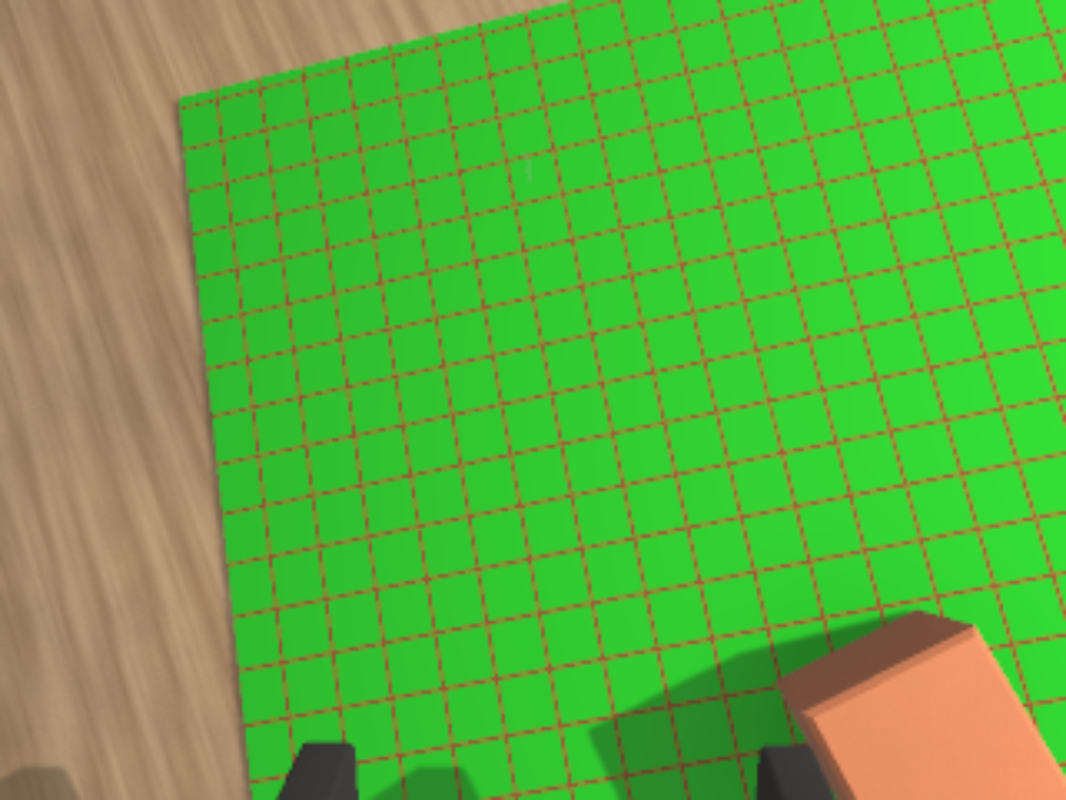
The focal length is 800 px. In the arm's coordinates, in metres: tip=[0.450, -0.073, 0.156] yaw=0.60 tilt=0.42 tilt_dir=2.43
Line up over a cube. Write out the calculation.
Cube: at (931, 745)
Where the gripper would land: (584, 714)
Gap right in the picture ≈ 0.075 m
Gap up in the picture ≈ 0.005 m, ignoring height (the point only appears below the landing spot because of the viewpoint)
Picture right, in the arm's axes = (cos(yaw), sin(yaw)) = (cos(0.60), sin(0.60)) = (0.825, 0.565)
Picture up, in the arm's axes = (-sin(yaw), cos(yaw)) = (-0.565, 0.825)
Move = gap right × picture right + gap up × picture up = 0.075 × (0.825, 0.565) + 0.005 × (-0.565, 0.825) = (0.059, 0.046) m
Target = tip + move = (0.450, -0.073) + (0.059, 0.046) = (0.509, -0.027) m
Length of the move = √(0.059² + 0.046²) = 0.075 m
Already lined up (within 0.02 m)? 0.075 ≥ 0.02, so no
